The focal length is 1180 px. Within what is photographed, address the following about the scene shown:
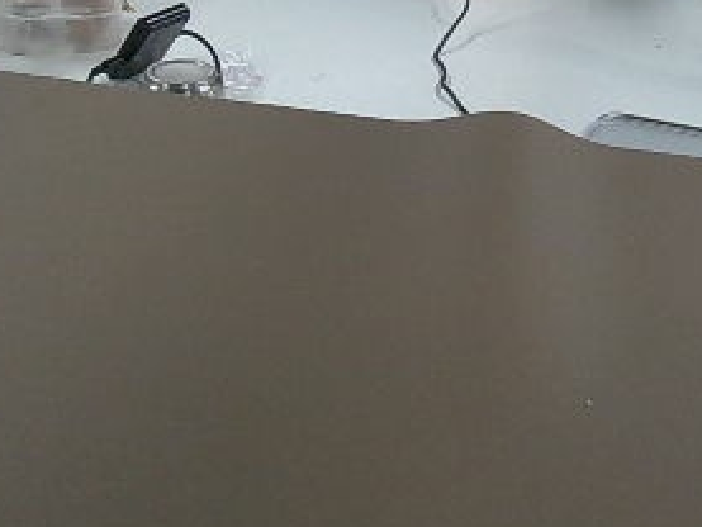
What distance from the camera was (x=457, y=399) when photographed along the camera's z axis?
40.2 centimetres

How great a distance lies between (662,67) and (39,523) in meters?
0.75

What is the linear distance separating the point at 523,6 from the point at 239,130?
587 millimetres

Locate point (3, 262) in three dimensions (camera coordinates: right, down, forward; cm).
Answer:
(-13.6, -0.1, 46.6)

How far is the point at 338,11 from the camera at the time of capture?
41.74 inches

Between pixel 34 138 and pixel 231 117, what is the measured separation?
9.7cm

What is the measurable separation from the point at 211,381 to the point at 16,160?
7.62 inches

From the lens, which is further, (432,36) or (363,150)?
(432,36)

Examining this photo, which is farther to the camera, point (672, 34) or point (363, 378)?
point (672, 34)

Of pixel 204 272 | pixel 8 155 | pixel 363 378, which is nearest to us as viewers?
pixel 363 378

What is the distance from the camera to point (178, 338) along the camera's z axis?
1.401 ft

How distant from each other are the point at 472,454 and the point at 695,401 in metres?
0.08

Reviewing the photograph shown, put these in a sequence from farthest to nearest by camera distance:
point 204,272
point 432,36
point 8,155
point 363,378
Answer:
point 432,36
point 8,155
point 204,272
point 363,378

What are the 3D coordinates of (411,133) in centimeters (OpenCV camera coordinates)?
(3.0, -6.5, 58.2)

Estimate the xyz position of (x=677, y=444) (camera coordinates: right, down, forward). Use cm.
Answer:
(10.5, 5.8, 38.6)

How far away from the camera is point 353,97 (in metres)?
0.89

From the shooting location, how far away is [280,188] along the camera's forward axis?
527 mm

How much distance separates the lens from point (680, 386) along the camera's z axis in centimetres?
41.3

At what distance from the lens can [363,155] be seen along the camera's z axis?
1.831 ft

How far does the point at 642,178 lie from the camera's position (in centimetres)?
55.1

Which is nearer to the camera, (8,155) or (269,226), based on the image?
(269,226)

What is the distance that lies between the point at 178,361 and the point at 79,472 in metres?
0.06

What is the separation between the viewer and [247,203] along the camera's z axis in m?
0.51
